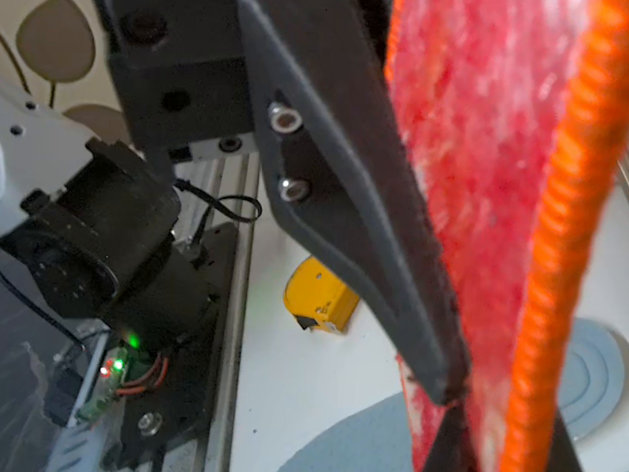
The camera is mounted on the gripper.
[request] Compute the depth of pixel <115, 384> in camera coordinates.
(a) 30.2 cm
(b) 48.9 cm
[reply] b
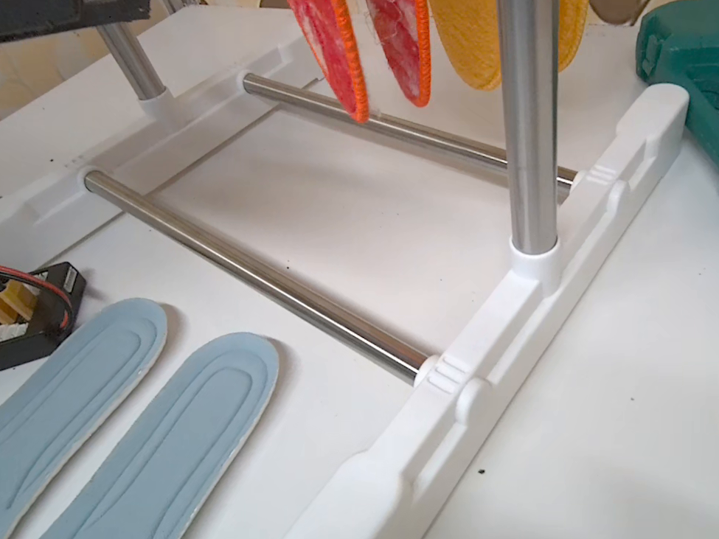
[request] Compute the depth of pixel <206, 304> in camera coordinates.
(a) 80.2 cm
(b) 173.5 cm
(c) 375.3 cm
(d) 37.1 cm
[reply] d
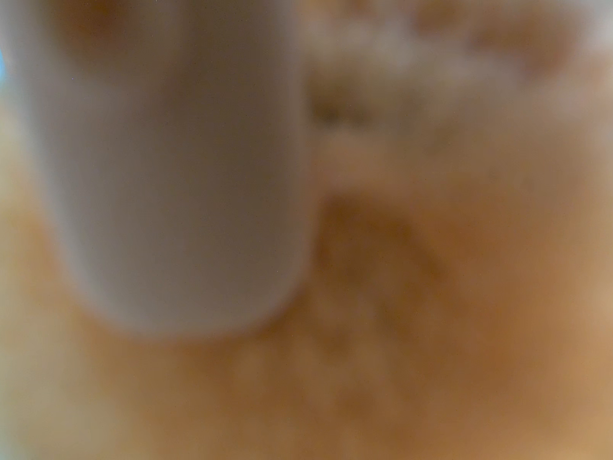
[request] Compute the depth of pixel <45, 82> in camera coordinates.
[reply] 2.7 cm
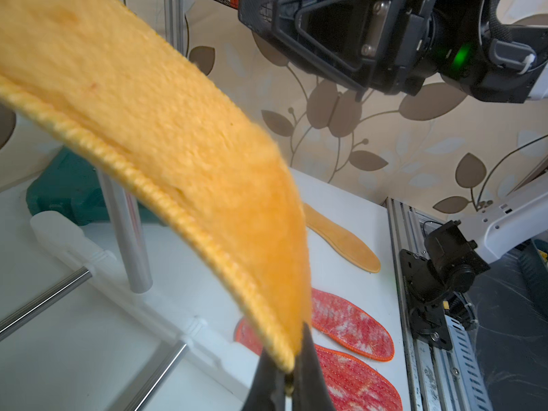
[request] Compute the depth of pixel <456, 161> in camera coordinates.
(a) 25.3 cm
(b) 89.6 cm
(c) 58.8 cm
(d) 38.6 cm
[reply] c
